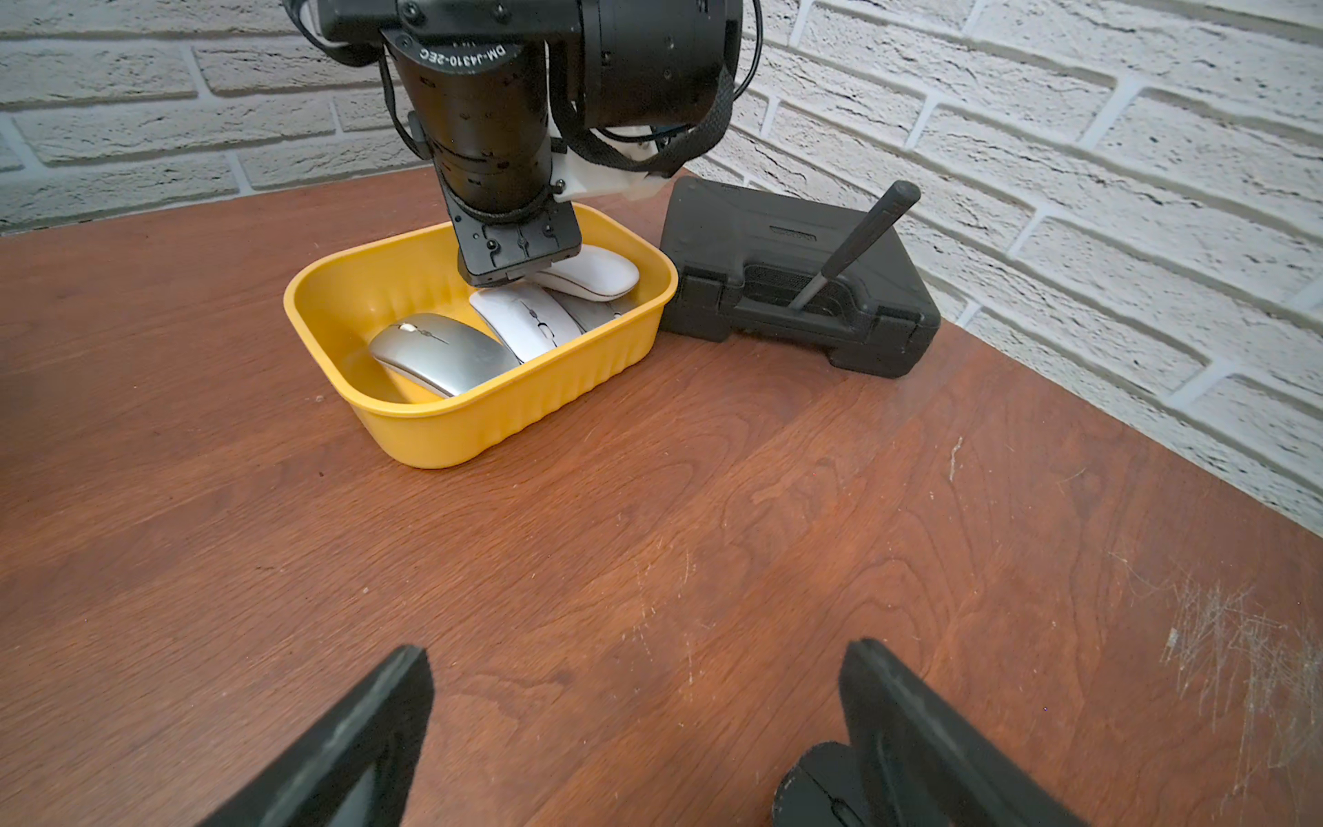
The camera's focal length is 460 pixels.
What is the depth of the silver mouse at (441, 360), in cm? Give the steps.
Actual size ≈ 5.5 cm
Edges: (427, 388), (462, 322)
Apparent size = √((462 − 427)² + (388 − 322)²) = 75 px
Depth = focal length × actual size / apparent size = 460 × 5.5 / 75 = 33.7 cm
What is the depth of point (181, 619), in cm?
21.4
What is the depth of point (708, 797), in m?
0.198
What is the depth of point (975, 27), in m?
0.426
